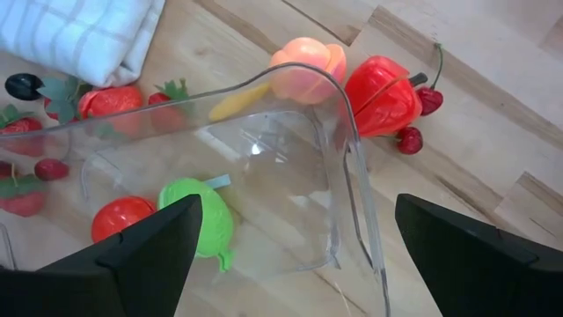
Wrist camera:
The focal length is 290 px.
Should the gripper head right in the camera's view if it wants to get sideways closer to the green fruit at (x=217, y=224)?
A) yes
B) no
B) no
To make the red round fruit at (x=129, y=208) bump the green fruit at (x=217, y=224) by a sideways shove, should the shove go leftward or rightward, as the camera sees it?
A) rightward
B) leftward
A) rightward
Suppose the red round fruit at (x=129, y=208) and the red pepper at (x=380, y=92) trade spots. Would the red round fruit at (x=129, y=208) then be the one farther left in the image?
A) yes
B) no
B) no
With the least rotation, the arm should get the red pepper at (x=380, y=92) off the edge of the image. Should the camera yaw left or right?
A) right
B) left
B) left
